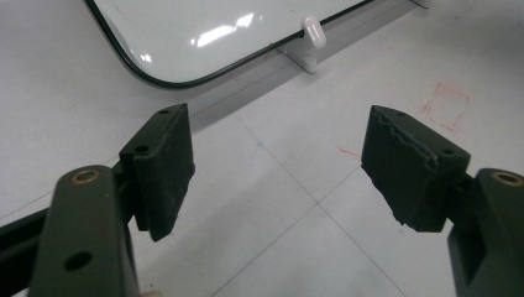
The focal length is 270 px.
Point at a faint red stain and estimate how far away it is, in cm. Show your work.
Pixel: (444, 108)
Opposite edges: (433, 97), (464, 114)
Size in pixels = √((464 - 433)² + (114 - 97)²) = 35 px
Real size ≈ 2.5 cm
Depth = focal length × real size / size in pixels = 270 × 2.5 / 35 = 19.3 cm
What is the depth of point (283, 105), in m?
0.186
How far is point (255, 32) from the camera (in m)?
0.164
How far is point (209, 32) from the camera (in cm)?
15.0
